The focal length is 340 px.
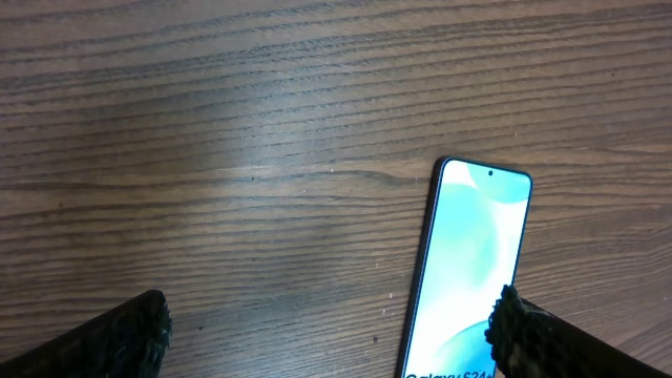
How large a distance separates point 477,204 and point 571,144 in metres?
0.102

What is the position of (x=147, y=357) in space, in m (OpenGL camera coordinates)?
(-0.048, -0.042, -0.086)

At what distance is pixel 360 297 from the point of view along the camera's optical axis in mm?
207

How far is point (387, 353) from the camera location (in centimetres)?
21.7

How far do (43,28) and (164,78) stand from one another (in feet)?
0.159

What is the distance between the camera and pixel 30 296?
0.151 m

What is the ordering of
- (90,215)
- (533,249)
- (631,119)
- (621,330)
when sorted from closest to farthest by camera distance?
(90,215), (533,249), (631,119), (621,330)

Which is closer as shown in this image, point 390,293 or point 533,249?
point 390,293

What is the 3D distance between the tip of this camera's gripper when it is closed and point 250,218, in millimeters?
97

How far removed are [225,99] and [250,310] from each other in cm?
11.2

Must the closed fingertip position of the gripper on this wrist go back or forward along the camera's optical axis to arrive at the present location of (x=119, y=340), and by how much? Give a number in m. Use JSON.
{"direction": "back", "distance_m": 0.020}

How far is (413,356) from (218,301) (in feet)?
0.413

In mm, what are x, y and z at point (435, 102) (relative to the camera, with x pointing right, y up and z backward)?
(60, 54, -210)

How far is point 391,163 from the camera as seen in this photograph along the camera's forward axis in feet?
0.669

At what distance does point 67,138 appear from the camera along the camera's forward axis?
0.149 metres

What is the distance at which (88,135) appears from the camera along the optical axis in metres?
0.152

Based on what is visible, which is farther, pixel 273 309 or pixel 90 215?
pixel 273 309

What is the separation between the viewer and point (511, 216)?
0.746 feet

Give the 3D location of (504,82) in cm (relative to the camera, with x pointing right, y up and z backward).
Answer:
(11.2, 7.2, -22.6)

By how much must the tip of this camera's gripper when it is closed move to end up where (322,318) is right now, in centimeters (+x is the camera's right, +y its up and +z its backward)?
(-0.7, -4.2, -10.4)

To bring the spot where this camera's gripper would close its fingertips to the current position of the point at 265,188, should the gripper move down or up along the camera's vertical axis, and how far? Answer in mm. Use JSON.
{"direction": "up", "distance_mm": 34}

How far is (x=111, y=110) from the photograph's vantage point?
0.154 metres

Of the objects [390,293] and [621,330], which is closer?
[390,293]

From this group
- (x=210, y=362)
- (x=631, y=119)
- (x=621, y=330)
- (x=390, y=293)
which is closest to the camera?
(x=210, y=362)

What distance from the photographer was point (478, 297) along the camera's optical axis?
22.6cm

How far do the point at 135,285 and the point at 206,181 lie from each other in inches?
2.38

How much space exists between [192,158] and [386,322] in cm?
15.0
